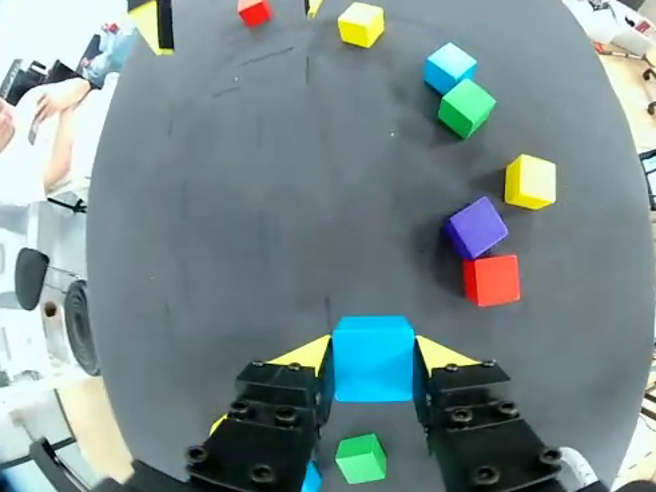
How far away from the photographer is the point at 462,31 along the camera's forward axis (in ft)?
0.64

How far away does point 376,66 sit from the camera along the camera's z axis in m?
0.21

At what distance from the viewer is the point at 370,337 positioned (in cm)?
9.9

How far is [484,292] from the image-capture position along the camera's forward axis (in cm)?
15.3

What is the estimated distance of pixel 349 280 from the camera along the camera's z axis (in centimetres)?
20.3

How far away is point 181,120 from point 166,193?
0.08 meters

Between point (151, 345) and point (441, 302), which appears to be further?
point (151, 345)

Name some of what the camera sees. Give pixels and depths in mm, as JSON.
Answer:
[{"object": "red cube", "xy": [490, 280], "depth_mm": 152}, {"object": "small matte blue cube", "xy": [374, 372], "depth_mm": 97}, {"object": "green cube", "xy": [361, 459], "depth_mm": 163}, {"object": "dark tabletop", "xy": [267, 214], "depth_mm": 221}, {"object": "purple cube", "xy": [476, 227], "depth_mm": 157}]

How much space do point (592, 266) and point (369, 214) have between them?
199 mm

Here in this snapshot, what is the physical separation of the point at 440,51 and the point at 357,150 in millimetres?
107

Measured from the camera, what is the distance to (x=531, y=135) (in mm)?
176

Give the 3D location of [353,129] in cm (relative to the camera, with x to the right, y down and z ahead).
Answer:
(1.8, -9.3, 21.0)

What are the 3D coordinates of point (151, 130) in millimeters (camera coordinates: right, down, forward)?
(-216, -130, 267)

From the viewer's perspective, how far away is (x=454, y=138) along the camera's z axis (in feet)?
0.63

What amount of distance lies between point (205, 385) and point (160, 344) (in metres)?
0.06

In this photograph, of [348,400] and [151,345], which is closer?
[348,400]

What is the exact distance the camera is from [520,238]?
0.18 meters

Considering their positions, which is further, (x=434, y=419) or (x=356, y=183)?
(x=356, y=183)
